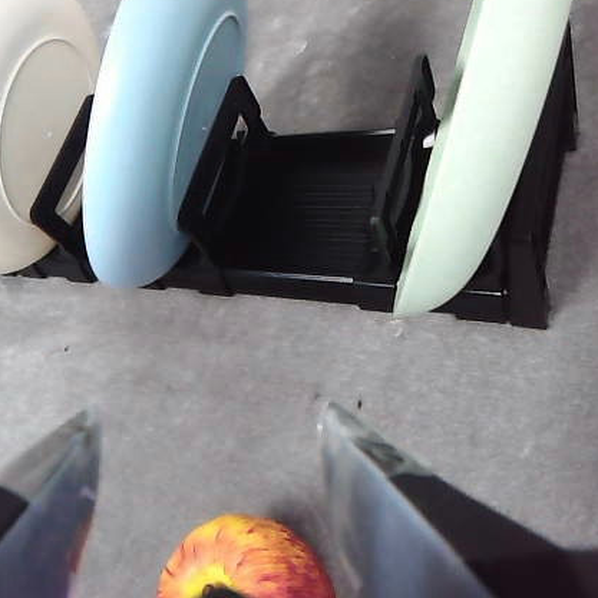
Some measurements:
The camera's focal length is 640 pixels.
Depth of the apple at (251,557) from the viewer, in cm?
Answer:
25.8
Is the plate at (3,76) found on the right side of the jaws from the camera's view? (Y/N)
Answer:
N
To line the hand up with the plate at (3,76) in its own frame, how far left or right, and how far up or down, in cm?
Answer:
left by 12.0 and up by 5.6
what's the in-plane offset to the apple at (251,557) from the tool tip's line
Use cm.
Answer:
right by 1.5 and down by 11.7
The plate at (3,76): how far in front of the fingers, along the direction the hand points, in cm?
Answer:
27.9
